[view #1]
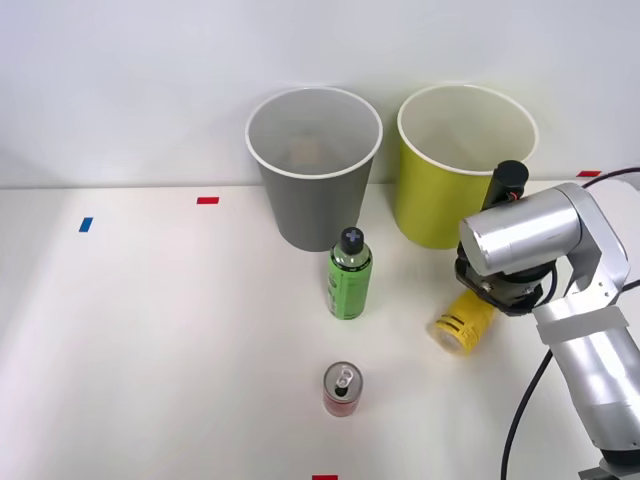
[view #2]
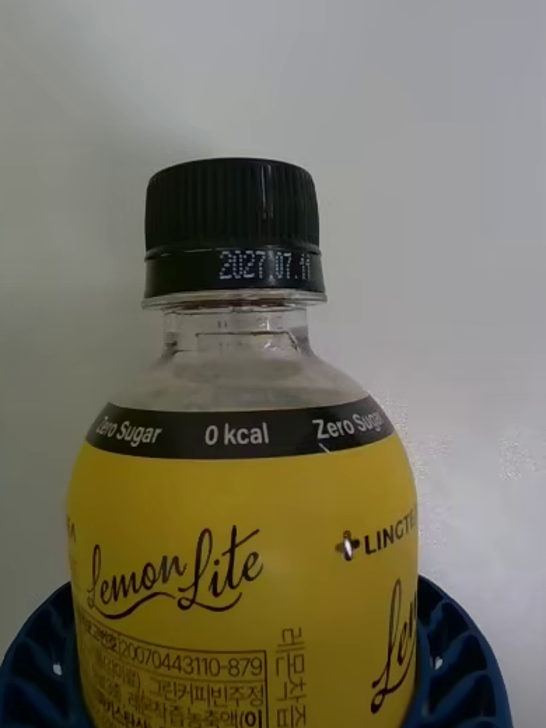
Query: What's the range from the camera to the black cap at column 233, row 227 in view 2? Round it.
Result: About 13 cm from the camera.
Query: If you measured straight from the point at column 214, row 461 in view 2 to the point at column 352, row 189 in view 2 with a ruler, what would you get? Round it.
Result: It comes to 9 cm.
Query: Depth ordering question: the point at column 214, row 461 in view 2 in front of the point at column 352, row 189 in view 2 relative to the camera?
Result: yes
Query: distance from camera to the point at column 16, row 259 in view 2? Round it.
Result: The depth is 14 cm.
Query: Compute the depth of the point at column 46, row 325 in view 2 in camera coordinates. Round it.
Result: About 14 cm.
